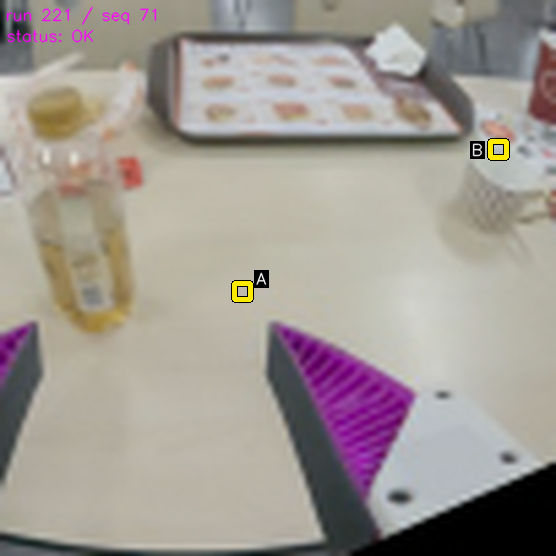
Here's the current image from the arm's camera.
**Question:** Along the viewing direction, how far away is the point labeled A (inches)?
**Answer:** approx. 14.6 inches

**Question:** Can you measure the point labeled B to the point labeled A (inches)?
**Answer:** approx. 11.8 inches

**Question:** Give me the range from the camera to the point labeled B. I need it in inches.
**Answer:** approx. 17.5 inches

